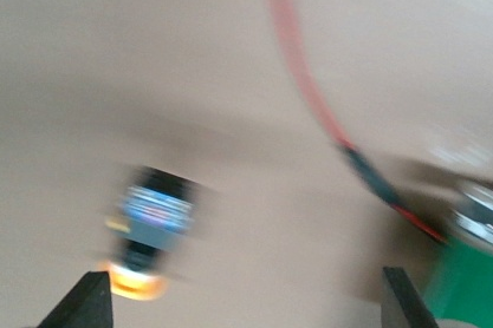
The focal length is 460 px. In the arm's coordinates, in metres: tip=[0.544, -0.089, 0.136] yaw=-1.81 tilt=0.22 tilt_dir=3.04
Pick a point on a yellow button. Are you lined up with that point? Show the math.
Yellow button: at (136, 283)
Going straight down, the gripper lands at: (254, 135)
Error right in the picture: about -0.080 m
Error up in the picture: about -0.089 m
Picture right, in the arm's axes = (cos(yaw), sin(yaw)) = (cos(-1.81), sin(-1.81)) = (-0.237, -0.972)
Picture up, in the arm's axes = (-sin(yaw), cos(yaw)) = (0.972, -0.237)
Move = error right * picture right + error up * picture up = -0.080 * (-0.237, -0.972) + (-0.089) * (0.972, -0.237) = (-0.068, 0.099) m
Target = tip + move = (0.544, -0.089) + (-0.068, 0.099) = (0.476, 0.010) m
Length of the move = sqrt((-0.068)^2 + 0.099^2) = 0.120 m
Lined up (within 0.02 m)? 0.120 >= 0.02, so no
